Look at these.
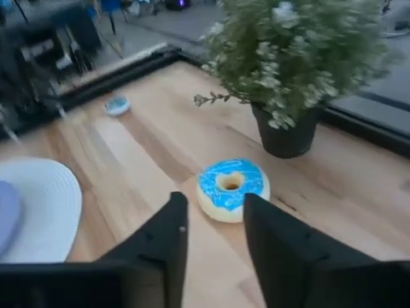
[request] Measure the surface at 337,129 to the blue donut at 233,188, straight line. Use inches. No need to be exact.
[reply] 7in
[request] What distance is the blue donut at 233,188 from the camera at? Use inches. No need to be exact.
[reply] 12in
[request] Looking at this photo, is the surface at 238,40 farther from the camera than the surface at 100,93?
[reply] no
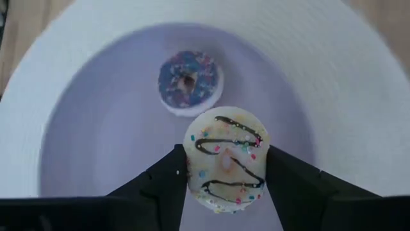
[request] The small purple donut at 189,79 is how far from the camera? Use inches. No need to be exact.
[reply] 6in
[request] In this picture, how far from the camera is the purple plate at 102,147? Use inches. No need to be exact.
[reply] 7in
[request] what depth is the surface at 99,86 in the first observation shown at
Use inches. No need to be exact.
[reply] 24in
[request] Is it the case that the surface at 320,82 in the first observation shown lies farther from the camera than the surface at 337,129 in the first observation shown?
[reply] no
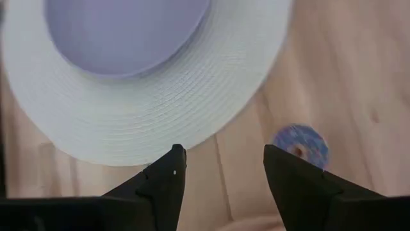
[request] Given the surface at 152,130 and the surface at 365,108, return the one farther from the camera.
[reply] the surface at 152,130
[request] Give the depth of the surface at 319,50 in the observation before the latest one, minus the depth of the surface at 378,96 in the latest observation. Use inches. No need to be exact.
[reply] -1in
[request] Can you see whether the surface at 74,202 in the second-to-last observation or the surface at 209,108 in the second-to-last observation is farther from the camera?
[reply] the surface at 209,108 in the second-to-last observation
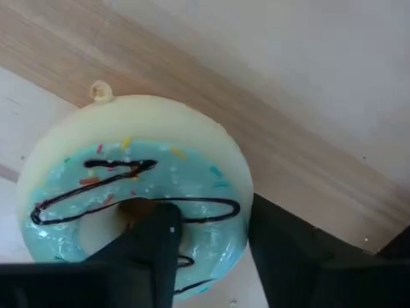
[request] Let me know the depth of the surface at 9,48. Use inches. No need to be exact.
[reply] 3in
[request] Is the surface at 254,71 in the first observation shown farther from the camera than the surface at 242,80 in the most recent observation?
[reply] yes
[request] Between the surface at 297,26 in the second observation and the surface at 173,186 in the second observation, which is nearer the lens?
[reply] the surface at 173,186 in the second observation
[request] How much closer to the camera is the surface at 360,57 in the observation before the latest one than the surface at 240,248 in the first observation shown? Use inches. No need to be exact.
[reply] 4in
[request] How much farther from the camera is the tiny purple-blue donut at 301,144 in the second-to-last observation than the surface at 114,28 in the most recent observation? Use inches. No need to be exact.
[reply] 3in
